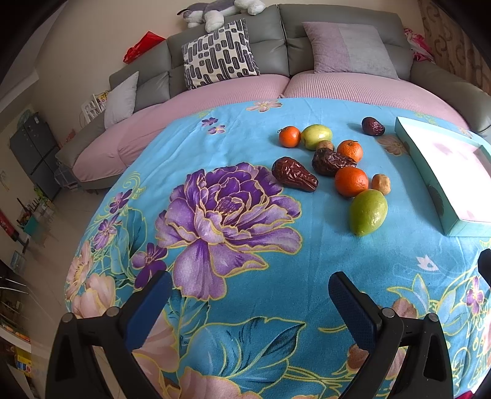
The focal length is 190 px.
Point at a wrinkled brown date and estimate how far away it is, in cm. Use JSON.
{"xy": [288, 171], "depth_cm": 19.7}
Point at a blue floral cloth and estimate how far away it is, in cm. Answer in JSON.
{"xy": [249, 323], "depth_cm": 13.1}
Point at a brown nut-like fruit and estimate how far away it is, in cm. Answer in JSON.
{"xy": [372, 128], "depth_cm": 24.1}
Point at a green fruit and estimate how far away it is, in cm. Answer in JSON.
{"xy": [369, 207], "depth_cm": 14.5}
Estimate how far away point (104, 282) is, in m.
0.184
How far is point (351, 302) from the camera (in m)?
0.074
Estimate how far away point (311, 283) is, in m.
0.141
